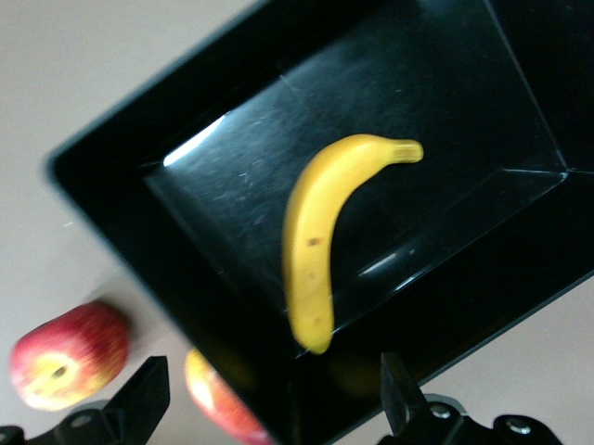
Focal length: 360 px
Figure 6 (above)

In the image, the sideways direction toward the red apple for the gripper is left.
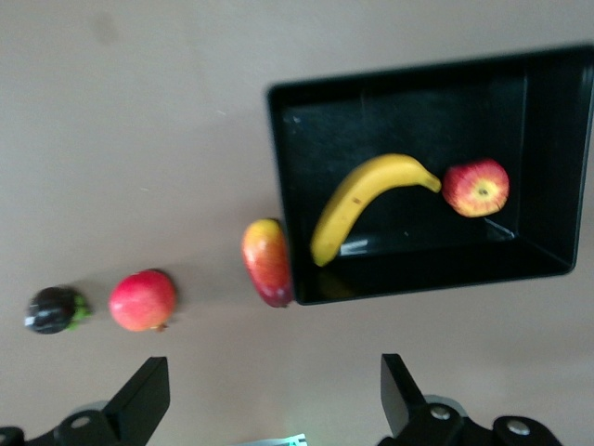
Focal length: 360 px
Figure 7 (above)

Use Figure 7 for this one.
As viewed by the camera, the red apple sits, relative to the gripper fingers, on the right.
